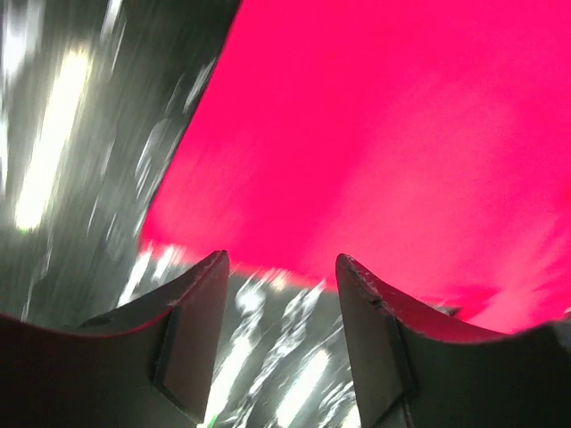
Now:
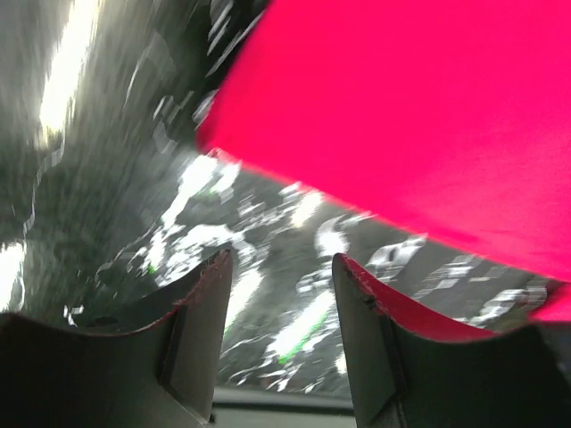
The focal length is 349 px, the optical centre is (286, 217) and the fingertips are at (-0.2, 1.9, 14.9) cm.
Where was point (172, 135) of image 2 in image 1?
[119, 246]
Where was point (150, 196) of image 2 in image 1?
[108, 287]
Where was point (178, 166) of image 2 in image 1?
[124, 267]
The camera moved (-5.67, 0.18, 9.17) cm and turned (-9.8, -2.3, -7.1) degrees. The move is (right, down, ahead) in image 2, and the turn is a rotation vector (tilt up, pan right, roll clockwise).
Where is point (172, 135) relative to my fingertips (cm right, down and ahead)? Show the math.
In image 1: (119, 246)
Lens distortion: small
Without the rotation = (119, 246) rotated by (9.8, 2.3, 7.1) degrees = (136, 167)
Disparity in x = 136 − 172 = -36 px
Pixels from centre = 136 − 286 = -150 px
Depth = (focal length × move right − pixels from centre × move ahead) ÷ disparity = (349 × (-5.67) − (-150) × 9.17) ÷ (-36) = (-1978.83 − (-1375.5)) ÷ (-36) = -603.33 ÷ (-36) = 16.8 cm
Right of the camera = (x − centre x) × depth ÷ focal length = (172 − 286) × 16.8 ÷ 349 = -5.5 cm
Down from the camera = (y − centre y) × depth ÷ focal length = (135 − 217) × 16.8 ÷ 349 = -3.9 cm
From the fingertips = (right, down, depth) − fingertips = (-5.5, -3.9, 16.8) − (-0.2, 1.9, 14.9) = (-5.3, -5.8, 1.9) cm
Is that point where the fingertips would close? no
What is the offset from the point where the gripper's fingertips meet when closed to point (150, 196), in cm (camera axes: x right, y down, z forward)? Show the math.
In image 1: (108, 287)
Lens distortion: small
Without the rotation = (108, 287) rotated by (9.8, 2.3, 7.1) degrees = (124, 205)
Disparity in x = 124 − 150 = -26 px
Pixels from centre = 124 − 286 = -162 px
Depth = (focal length × move right − pixels from centre × move ahead) ÷ disparity = (349 × (-5.67) − (-162) × 9.17) ÷ (-26) = (-1978.83 − (-1485.54)) ÷ (-26) = -493.29 ÷ (-26) = 19.0 cm
Right of the camera = (x − centre x) × depth ÷ focal length = (150 − 286) × 19.0 ÷ 349 = -7.4 cm
Down from the camera = (y − centre y) × depth ÷ focal length = (196 − 217) × 19.0 ÷ 349 = -1.1 cm
From the fingertips = (right, down, depth) − fingertips = (-7.4, -1.1, 19.0) − (-0.2, 1.9, 14.9) = (-7.2, -3.0, 4.1) cm
Is that point where the fingertips would close? no
